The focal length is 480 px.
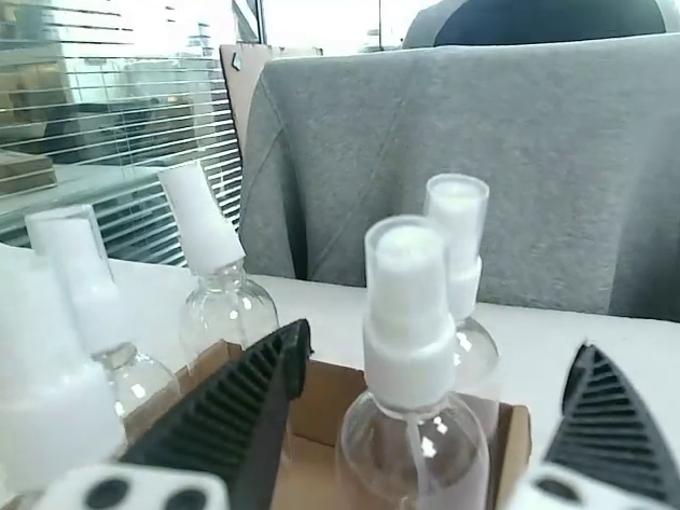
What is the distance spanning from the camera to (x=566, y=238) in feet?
1.407

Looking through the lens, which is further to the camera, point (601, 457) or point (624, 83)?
point (624, 83)

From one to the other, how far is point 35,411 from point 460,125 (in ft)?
1.279

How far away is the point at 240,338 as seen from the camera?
21.5 centimetres

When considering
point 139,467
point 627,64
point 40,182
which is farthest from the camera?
point 40,182

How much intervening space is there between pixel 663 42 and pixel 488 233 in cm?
19.7

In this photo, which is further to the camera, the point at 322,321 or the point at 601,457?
the point at 322,321

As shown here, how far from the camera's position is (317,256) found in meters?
0.590

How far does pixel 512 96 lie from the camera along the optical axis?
40.0 centimetres

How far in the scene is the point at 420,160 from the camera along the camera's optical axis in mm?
449

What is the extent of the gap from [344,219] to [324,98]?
0.432ft

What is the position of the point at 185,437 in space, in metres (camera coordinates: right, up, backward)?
(-0.027, -0.032, -0.087)

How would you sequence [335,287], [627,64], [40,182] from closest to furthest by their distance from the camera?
1. [627,64]
2. [335,287]
3. [40,182]

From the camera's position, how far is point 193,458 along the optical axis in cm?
8.3

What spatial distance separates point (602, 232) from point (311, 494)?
327 millimetres

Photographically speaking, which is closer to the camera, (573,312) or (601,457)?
(601,457)

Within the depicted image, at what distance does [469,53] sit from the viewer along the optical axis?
0.404 m

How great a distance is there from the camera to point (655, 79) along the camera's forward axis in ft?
1.205

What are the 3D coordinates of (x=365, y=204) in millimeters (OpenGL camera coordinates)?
(27, 53, -511)

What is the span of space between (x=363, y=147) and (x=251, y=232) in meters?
0.200

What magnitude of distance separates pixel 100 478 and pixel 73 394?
0.041 m

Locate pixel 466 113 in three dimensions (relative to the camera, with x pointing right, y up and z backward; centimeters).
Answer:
(10.9, 12.2, -41.7)

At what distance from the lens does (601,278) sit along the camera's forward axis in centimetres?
43.6
